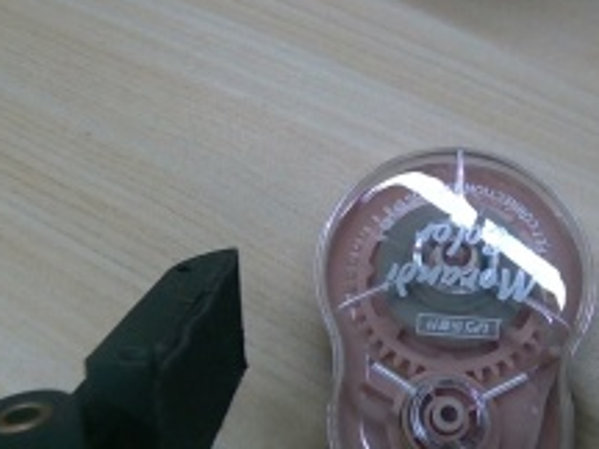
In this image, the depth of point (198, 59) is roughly 0.159 meters.
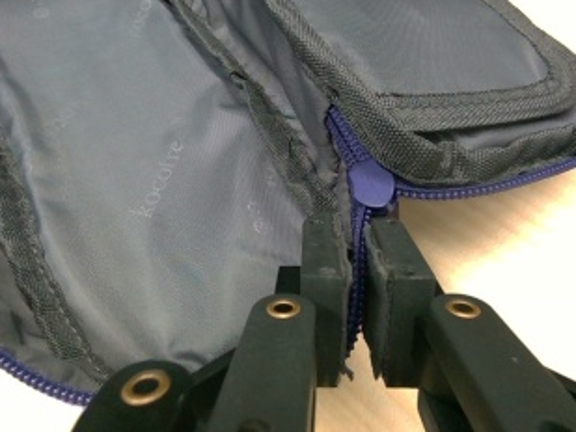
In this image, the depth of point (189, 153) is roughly 0.147 meters.
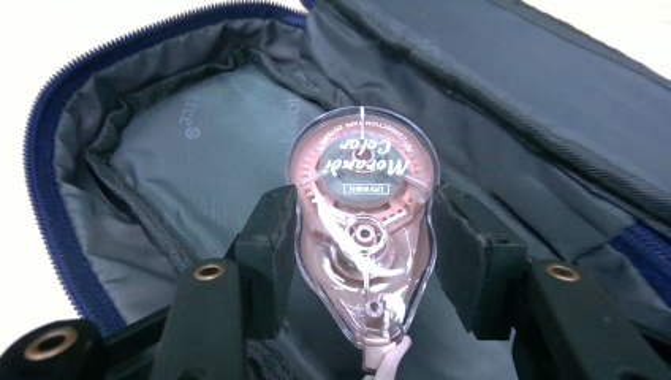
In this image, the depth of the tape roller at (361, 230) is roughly 0.092 meters.
